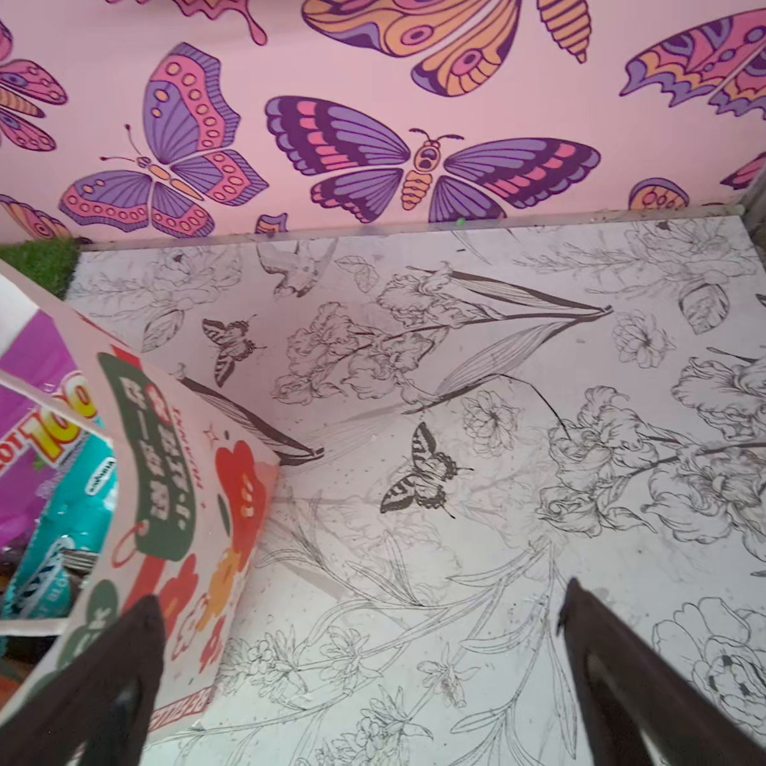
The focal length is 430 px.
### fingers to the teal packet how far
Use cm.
21 cm.

